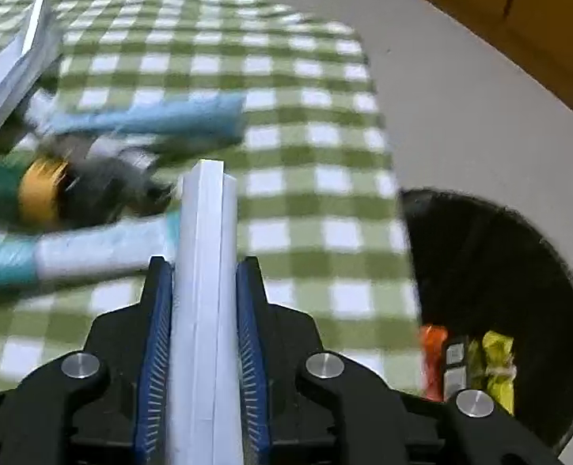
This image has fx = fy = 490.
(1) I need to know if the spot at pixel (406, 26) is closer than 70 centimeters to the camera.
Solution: No
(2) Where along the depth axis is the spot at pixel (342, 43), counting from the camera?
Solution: About 27.7 centimeters
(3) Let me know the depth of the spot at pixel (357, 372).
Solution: About 8.3 centimeters
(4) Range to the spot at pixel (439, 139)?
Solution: About 113.4 centimeters
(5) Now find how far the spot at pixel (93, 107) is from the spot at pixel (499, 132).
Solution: About 117.6 centimeters
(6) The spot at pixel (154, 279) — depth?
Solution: About 10.9 centimeters
